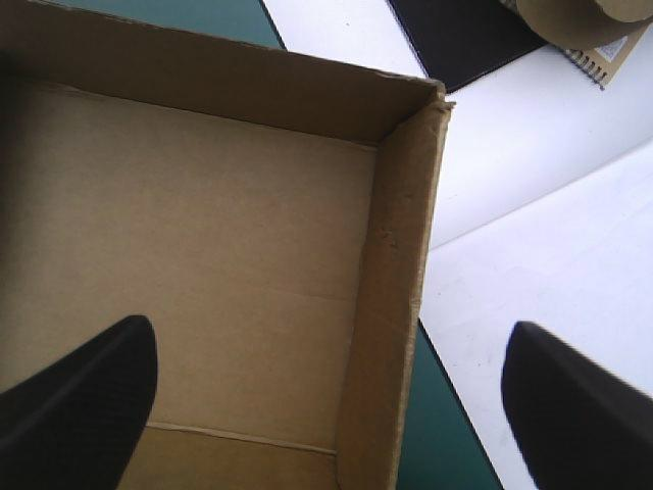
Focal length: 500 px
| the flat black sheet at (x=460, y=31) range from camera | 455 mm |
| the surface at (x=139, y=91)/the surface at (x=563, y=225) farther from lens | The surface at (x=563, y=225) |
| which farther the surface at (x=488, y=244) or the surface at (x=266, y=313) | The surface at (x=488, y=244) |
| lens-to-surface at (x=623, y=145) distance | 447 mm |
| sensor-to-surface at (x=479, y=54) distance | 454 mm |
| the surface at (x=268, y=258) distance from lens | 298 mm |
